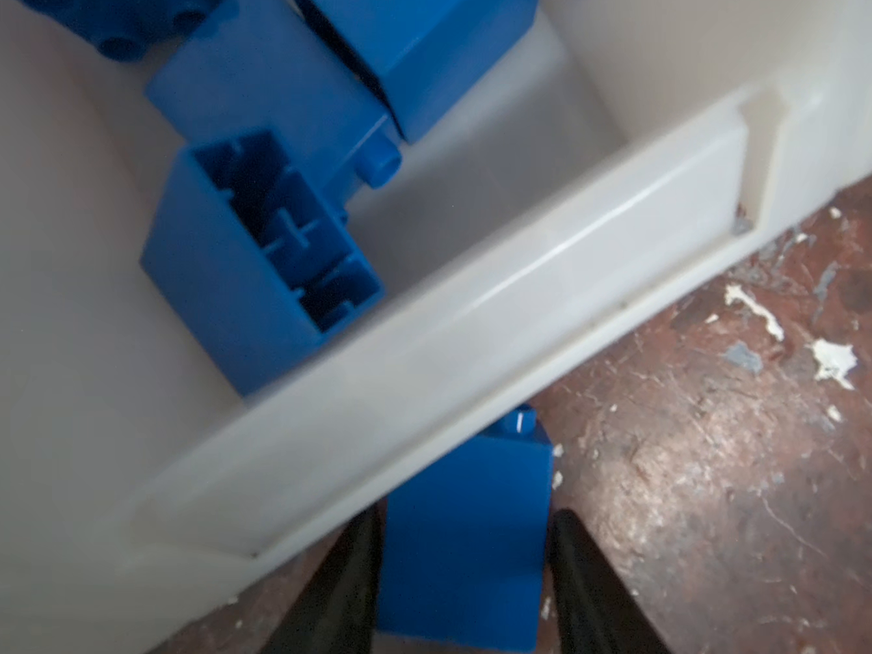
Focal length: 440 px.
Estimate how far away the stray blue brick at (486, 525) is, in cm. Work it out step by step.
Real span ≈ 3.1 cm
Edge pixels: (386, 516), (546, 531)
Apparent span = √((546 − 386)² + (531 − 516)²) = 161 px
Distance = focal length × real span / apparent span = 440 × 3.1 / 161 = 8.5 cm
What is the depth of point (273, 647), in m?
0.06
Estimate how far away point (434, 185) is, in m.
0.10
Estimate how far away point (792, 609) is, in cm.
9.9
